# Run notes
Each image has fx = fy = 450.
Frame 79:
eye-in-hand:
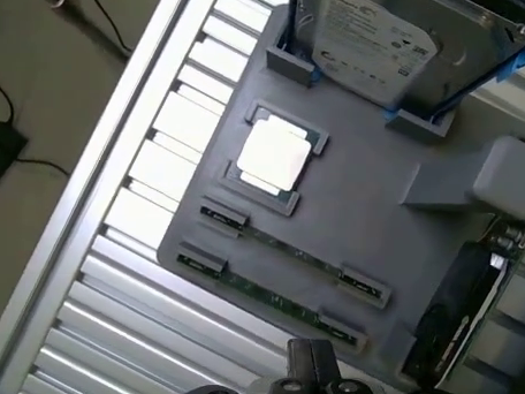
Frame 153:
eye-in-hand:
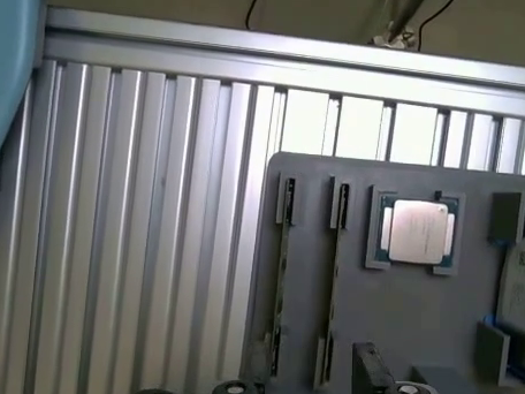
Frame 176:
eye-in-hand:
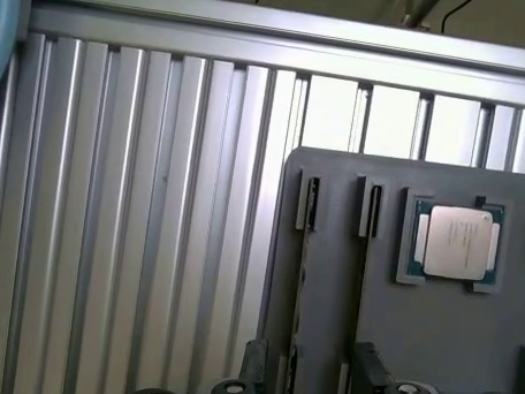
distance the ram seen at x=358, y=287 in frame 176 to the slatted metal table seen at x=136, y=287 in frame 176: 14.0 centimeters.
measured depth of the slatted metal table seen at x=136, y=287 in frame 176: 28.7 centimeters.
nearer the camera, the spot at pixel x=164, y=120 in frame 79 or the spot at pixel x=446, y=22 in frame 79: The spot at pixel x=446, y=22 in frame 79.
